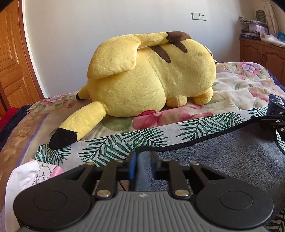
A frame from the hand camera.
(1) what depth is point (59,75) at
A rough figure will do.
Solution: ~116 centimeters
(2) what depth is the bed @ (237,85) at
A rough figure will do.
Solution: ~42 centimeters
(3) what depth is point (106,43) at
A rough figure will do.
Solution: ~27 centimeters
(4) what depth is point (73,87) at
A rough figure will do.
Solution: ~127 centimeters
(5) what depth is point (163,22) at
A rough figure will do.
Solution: ~97 centimeters
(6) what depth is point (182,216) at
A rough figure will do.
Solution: ~4 centimeters
